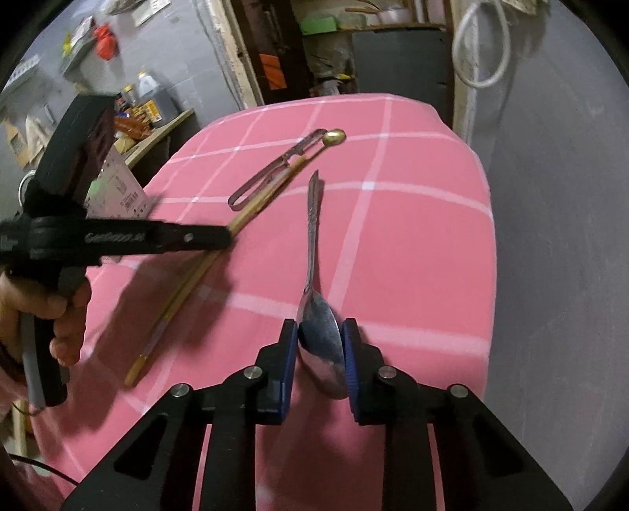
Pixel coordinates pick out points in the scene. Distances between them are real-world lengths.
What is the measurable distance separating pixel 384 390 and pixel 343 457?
54 millimetres

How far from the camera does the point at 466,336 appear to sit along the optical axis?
0.11m

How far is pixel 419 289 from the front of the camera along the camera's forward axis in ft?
0.42

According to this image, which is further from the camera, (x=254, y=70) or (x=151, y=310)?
(x=254, y=70)

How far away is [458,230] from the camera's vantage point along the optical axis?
0.466ft

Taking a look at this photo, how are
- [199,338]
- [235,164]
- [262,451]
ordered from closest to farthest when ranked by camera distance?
1. [262,451]
2. [199,338]
3. [235,164]

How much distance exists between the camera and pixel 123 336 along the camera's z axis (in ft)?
0.52

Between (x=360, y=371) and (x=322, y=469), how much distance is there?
0.207ft

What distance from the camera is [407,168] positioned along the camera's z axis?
187 millimetres

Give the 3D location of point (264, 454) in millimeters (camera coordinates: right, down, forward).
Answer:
(-27, 99, 96)

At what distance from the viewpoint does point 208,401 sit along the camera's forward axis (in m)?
0.07

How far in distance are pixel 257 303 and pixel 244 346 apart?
0.03 meters

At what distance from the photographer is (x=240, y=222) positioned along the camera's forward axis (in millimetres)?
199

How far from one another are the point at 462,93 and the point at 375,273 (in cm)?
79.8

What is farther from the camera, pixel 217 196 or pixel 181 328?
pixel 217 196

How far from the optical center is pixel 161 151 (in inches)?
27.66

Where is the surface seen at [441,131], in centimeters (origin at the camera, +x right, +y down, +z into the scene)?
(14.3, -15.2, 21.9)

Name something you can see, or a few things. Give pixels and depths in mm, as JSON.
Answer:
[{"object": "printed box", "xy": [117, 193], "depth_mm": 220}, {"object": "chopsticks", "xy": [196, 275], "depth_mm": 178}, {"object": "silver spoon", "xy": [312, 219], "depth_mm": 171}]
